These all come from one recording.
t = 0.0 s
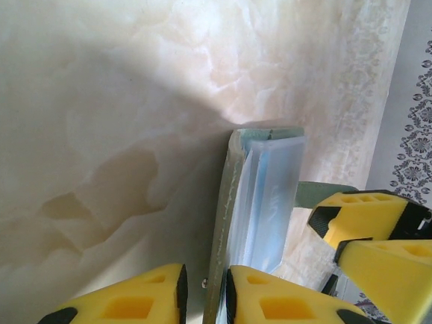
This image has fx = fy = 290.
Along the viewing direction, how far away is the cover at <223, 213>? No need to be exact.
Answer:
~107 mm
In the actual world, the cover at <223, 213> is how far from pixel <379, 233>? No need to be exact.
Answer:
~139 mm
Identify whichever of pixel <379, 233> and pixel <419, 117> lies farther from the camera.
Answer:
Pixel <419, 117>
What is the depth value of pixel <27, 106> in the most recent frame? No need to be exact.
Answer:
~65 mm
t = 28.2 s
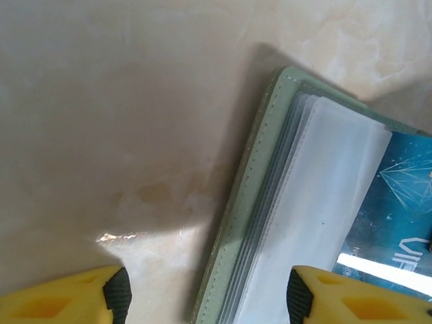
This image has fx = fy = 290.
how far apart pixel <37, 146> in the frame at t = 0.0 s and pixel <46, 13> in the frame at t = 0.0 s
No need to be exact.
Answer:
~30 mm
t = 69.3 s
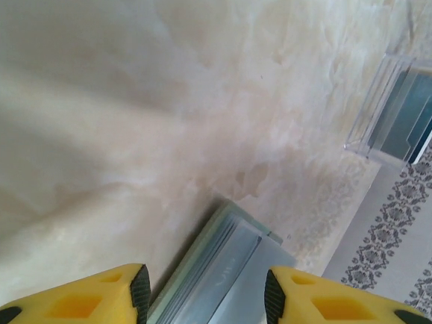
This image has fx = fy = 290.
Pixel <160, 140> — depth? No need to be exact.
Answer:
~116 mm
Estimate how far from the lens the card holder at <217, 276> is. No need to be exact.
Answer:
~182 mm
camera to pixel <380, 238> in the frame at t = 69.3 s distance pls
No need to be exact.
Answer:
~714 mm
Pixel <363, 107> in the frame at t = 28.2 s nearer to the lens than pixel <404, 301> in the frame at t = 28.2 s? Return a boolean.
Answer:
False
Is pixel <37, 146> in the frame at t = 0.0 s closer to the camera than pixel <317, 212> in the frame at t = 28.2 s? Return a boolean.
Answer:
True
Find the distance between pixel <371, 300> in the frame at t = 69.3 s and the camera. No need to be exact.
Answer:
~67 mm
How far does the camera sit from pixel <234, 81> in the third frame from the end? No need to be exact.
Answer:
~131 mm
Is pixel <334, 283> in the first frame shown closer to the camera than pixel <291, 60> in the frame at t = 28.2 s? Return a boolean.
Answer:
False
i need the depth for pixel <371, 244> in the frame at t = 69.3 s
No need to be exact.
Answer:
~723 mm
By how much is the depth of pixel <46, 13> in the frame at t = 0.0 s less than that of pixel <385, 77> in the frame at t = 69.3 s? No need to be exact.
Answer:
268 mm
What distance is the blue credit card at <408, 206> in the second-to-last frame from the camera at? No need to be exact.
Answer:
~127 mm
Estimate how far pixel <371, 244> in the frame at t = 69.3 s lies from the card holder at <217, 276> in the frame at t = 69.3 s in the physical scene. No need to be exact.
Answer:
~674 mm
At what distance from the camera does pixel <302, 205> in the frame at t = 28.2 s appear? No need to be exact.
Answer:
~107 mm
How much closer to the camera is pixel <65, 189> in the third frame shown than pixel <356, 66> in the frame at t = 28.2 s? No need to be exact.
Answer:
27 mm
